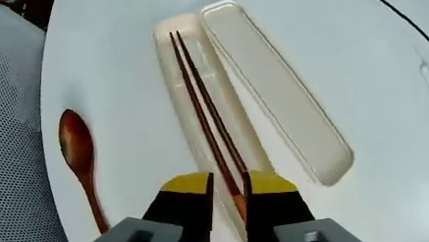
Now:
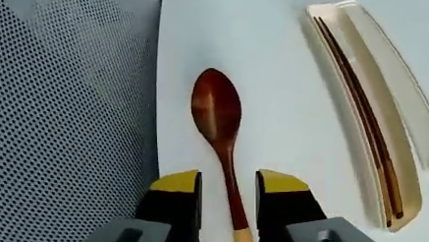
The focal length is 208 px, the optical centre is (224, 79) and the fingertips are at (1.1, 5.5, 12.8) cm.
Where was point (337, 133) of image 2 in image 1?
[189, 162]
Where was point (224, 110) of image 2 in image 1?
[79, 148]
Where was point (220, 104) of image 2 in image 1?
[76, 143]
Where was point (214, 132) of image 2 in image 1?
[74, 168]
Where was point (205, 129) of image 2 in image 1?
[69, 164]
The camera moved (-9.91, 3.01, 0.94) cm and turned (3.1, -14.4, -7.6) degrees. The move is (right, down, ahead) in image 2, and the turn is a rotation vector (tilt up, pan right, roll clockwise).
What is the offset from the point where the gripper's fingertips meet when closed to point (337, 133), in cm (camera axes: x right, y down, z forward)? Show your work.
Same point in image 1: (189, 162)
Lens distortion: too large to triangulate
Estimated depth ≈ 15.8 cm
Right of the camera ≈ 9.8 cm
Down from the camera ≈ 4.7 cm
Offset = (right, down, depth) - fingertips = (9.8, 4.7, 15.8) - (1.1, 5.5, 12.8) = (8.7, -0.8, 3.0) cm
Would the fingertips close on that exact spot? no
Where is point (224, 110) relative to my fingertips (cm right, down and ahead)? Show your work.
Same point in image 1: (79, 148)
Lens distortion: too large to triangulate
Estimated depth ≈ 16.4 cm
Right of the camera = (x - centre x) · depth / focal length = (224 - 224) · 16.4 / 208 = 0.0 cm
Down from the camera = (y - centre y) · depth / focal length = (110 - 79) · 16.4 / 208 = 2.4 cm
Offset = (right, down, depth) - fingertips = (0.0, 2.4, 16.4) - (1.1, 5.5, 12.8) = (-1.1, -3.1, 3.6) cm
Would the fingertips close on that exact spot? no
